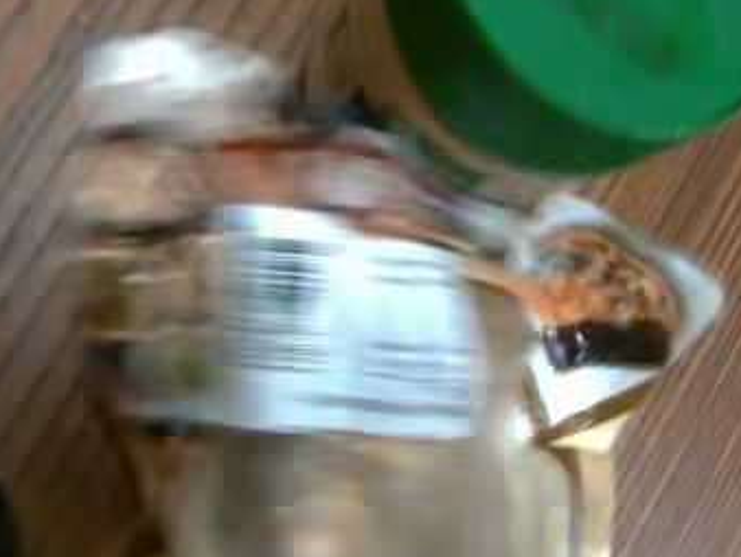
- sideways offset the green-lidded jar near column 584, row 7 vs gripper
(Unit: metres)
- 0.033 metres to the right
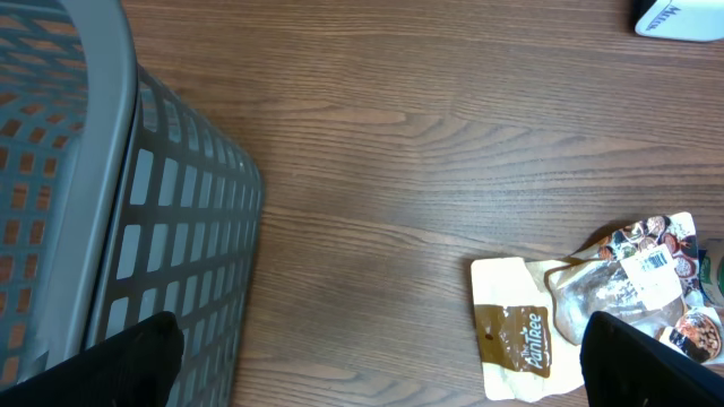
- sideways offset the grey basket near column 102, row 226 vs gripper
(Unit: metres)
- 0.098 metres to the left
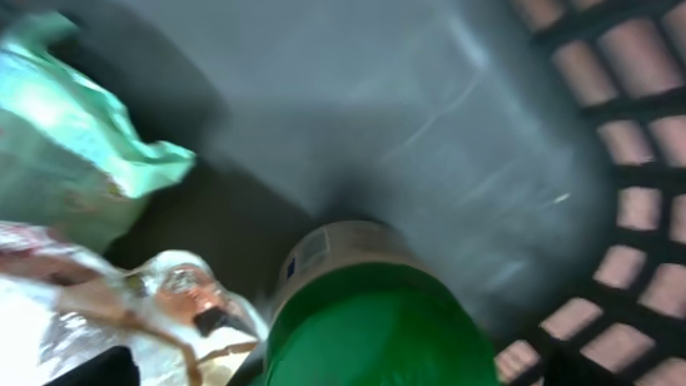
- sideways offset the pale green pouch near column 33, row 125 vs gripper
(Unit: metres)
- 0.099 metres to the left
